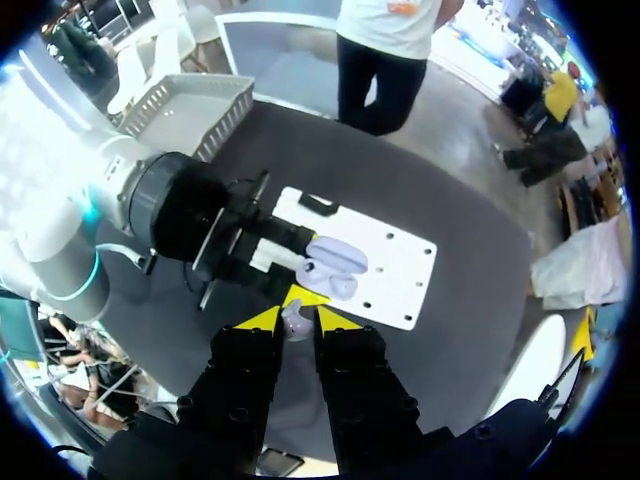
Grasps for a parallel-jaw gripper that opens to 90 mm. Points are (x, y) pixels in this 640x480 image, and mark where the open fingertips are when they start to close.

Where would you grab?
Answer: [[298, 191], [340, 223]]

